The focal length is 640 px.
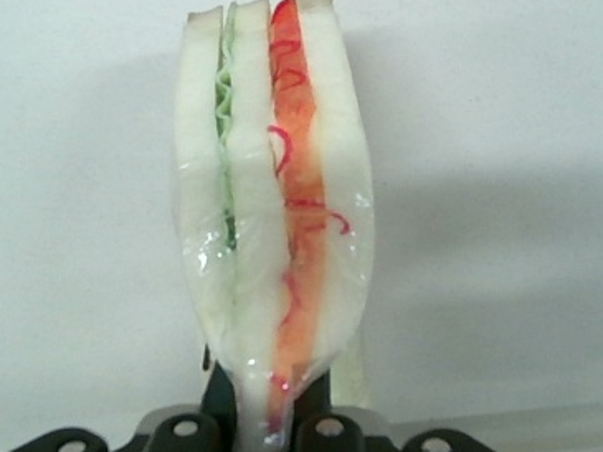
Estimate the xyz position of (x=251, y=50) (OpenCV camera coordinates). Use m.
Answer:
(-0.012, -0.042, 0.151)

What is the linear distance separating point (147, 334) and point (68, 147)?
3.42 inches

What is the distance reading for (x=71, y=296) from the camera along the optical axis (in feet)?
0.927

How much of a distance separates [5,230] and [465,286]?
19.8 cm

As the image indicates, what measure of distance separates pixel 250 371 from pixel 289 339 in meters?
0.010

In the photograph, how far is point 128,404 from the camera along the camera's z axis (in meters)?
0.294

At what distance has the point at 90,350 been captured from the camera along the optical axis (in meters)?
0.288

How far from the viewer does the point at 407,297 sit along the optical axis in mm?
280

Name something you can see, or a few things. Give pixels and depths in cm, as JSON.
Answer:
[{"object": "sandwich", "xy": [275, 198], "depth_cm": 13.3}, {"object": "tray", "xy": [567, 17], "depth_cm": 25.2}]

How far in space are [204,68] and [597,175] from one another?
19.0cm

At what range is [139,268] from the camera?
10.99 inches

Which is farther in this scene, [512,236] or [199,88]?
[512,236]

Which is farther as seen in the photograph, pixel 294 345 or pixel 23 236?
pixel 23 236

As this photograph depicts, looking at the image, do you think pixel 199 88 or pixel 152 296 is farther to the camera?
pixel 152 296

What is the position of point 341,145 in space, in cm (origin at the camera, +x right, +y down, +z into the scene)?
(0.9, -1.7, 13.6)

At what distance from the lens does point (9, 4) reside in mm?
254

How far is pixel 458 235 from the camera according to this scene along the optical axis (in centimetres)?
27.4

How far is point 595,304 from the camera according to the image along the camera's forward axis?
280 millimetres
